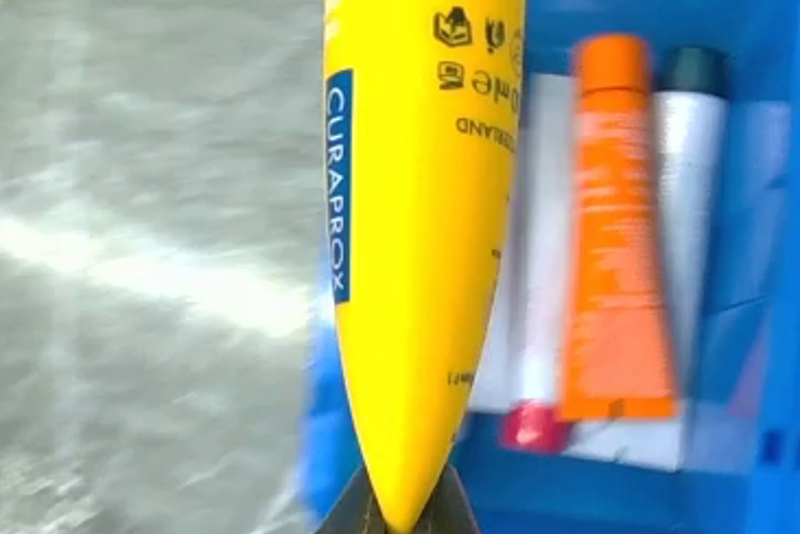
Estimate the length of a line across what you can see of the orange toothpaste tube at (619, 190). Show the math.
True size ≈ 14.9 cm
Edges: (619, 36), (619, 416)
Apparent size = 416 - 36 = 380 px
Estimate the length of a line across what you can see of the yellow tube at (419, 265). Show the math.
True size ≈ 2.4 cm
Edges: (330, 263), (496, 267)
Apparent size = √((496 - 330)² + (267 - 263)²) = 166 px
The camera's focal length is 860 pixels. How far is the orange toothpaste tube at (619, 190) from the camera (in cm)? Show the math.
Depth = focal length × true size / apparent size = 860 × 14.9 / 380 = 33.7 cm
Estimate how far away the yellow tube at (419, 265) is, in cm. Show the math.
Depth = focal length × true size / apparent size = 860 × 2.4 / 166 = 12.4 cm
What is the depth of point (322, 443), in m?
0.28
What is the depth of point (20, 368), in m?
0.41
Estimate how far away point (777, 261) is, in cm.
26.9
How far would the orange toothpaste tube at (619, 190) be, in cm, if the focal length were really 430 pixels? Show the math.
Depth = focal length × true size / apparent size = 430 × 14.9 / 380 = 16.9 cm
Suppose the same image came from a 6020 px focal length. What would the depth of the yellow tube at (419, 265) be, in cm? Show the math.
Depth = focal length × true size / apparent size = 6020 × 2.4 / 166 = 87.0 cm
